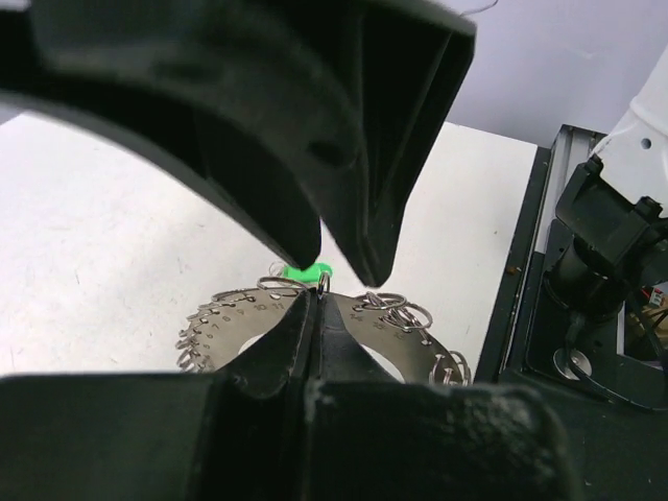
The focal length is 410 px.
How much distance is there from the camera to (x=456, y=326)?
0.372 m

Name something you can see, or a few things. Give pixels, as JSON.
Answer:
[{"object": "keyring", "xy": [414, 320]}]

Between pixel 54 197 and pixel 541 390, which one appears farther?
pixel 54 197

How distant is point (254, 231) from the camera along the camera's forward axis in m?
0.126

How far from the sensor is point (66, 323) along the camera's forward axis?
370 mm

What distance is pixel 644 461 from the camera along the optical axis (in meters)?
0.295

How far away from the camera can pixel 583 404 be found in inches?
12.65

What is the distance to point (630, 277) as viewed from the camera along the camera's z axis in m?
0.302

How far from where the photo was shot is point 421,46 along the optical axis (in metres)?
0.094

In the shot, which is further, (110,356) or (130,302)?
(130,302)

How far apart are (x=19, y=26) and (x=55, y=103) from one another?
12 millimetres

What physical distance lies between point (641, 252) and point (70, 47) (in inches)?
13.33

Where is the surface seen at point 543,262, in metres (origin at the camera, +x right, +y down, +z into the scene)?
(0.214, 0.007, 0.412)

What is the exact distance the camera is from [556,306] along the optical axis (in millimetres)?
375

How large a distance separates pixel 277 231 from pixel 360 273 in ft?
0.098

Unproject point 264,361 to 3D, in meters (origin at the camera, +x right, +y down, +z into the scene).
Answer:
(-0.014, 0.022, 0.085)

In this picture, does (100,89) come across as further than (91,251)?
No

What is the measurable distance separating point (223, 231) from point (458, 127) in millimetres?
364
